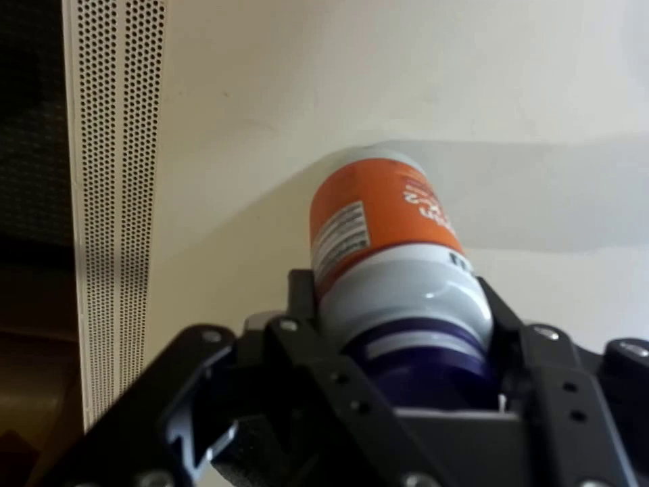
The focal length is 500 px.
Where in the image can you see an orange label?
Answer: (x=395, y=203)
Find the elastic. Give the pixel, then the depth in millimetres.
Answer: I can't see the elastic here.
At which pixel can you see the dark purple lid, and how far away, in millimetres?
Answer: (x=435, y=368), 118 mm
